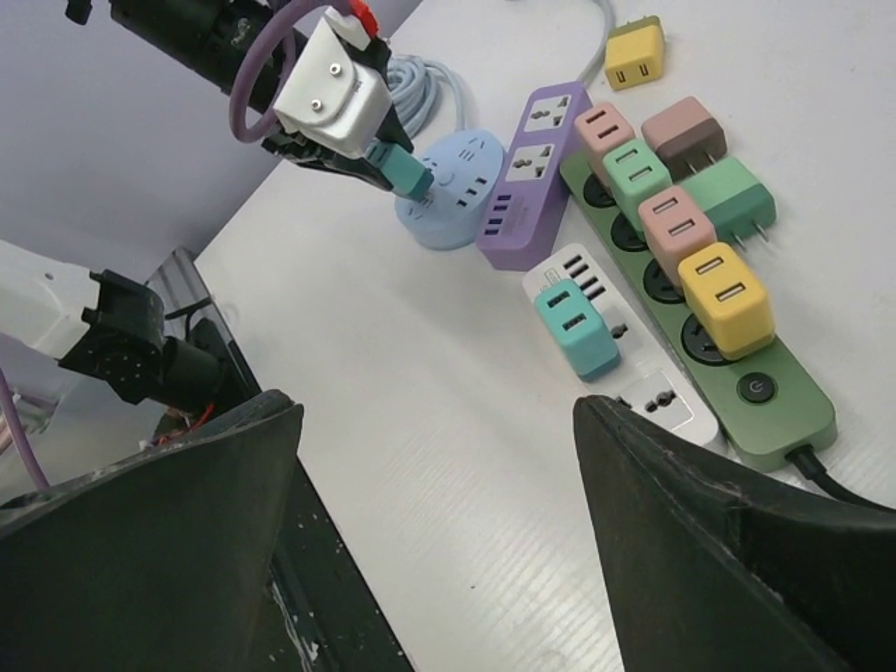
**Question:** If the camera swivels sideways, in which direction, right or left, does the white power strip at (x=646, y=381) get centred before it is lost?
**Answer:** right

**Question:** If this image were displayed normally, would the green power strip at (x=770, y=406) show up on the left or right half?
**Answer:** right

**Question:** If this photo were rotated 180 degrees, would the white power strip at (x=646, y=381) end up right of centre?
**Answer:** no

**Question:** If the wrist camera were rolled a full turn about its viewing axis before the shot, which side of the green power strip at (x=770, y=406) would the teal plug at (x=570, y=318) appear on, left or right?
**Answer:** left

